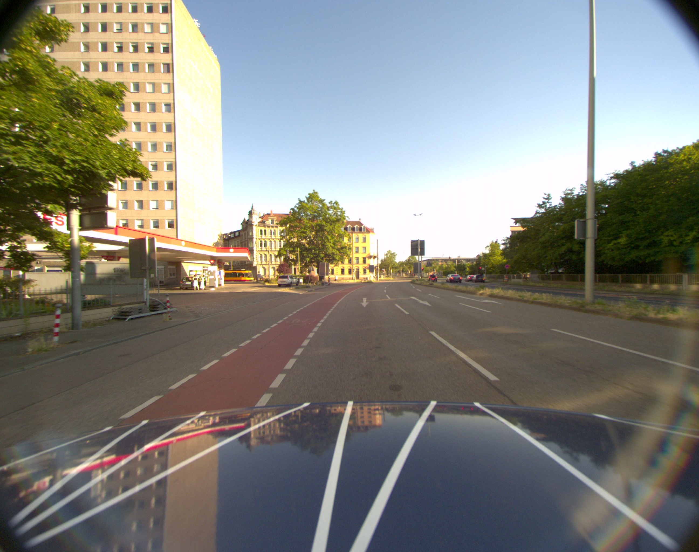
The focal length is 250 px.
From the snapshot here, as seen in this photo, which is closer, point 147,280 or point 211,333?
point 211,333

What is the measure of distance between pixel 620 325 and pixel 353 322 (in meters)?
7.98

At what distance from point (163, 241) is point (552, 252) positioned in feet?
120

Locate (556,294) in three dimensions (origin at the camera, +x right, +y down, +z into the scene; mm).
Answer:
(15119, 1157, 18037)

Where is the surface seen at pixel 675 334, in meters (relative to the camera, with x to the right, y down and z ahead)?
(8.09, 1.38, 6.12)

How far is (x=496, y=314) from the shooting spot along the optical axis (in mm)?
9524

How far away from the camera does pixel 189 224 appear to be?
37.2 meters

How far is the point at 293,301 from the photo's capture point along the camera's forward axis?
1636cm

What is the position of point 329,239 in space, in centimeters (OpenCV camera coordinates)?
(-368, -686, 4279)

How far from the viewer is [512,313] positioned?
388 inches

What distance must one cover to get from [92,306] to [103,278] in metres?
1.30

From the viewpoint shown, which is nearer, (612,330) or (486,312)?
(612,330)

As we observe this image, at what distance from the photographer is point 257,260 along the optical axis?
75453mm

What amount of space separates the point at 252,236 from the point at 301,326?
243ft

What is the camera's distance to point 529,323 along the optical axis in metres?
7.90

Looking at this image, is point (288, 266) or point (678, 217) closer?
point (678, 217)

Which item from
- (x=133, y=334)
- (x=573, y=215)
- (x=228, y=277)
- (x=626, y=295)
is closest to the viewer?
(x=133, y=334)

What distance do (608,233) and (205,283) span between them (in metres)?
39.9

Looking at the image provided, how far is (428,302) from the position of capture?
13.8m

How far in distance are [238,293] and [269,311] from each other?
12175 mm

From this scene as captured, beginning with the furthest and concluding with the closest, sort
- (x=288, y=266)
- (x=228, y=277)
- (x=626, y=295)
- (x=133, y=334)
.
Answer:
(x=228, y=277) → (x=288, y=266) → (x=626, y=295) → (x=133, y=334)

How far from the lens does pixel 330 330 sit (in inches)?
298

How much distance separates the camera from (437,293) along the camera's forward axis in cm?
1963
